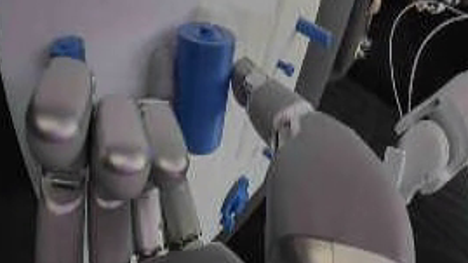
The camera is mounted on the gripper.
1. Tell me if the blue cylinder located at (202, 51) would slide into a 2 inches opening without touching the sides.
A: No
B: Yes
B
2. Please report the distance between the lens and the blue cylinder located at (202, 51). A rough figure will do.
5 inches.
